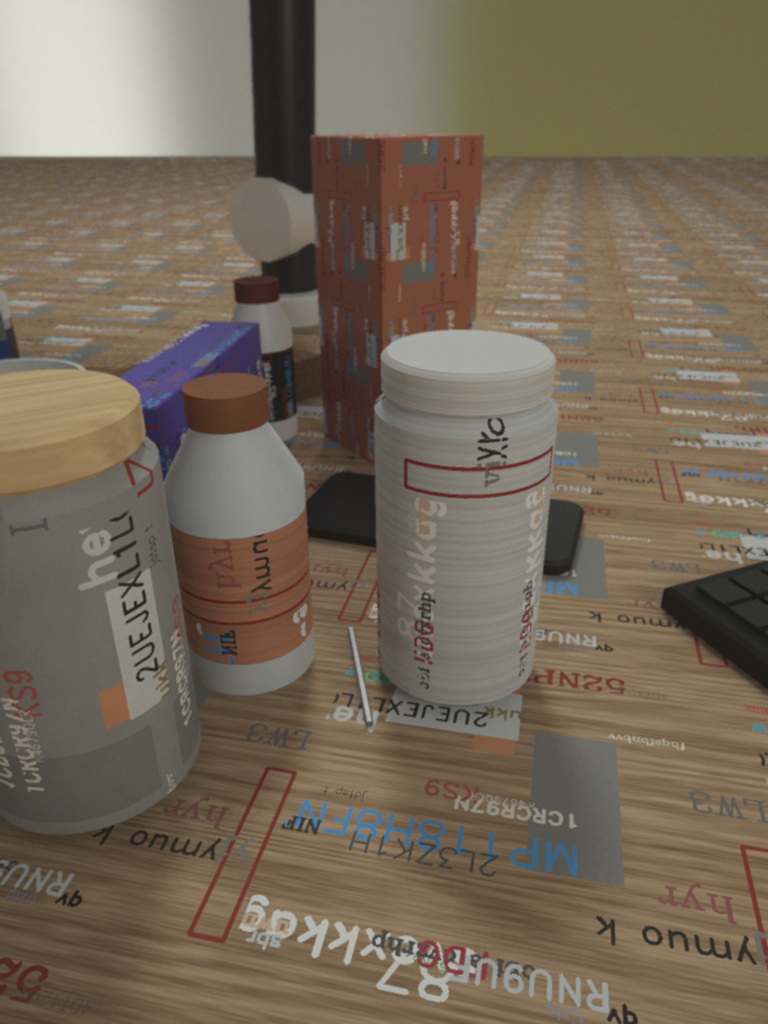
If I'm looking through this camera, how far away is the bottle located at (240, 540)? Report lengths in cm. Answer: I'd say 27.8cm.
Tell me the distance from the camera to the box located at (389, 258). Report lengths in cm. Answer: Estimated at 44.6cm.
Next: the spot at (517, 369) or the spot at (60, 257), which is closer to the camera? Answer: That's the spot at (517, 369).
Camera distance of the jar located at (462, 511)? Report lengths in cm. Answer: Depth: 25.7cm.
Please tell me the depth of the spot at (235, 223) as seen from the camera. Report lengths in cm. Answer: Depth: 81.6cm.
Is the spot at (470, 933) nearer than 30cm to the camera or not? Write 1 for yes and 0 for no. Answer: 1
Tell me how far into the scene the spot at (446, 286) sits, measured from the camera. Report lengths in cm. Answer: Roughly 47.7cm from the viewpoint.
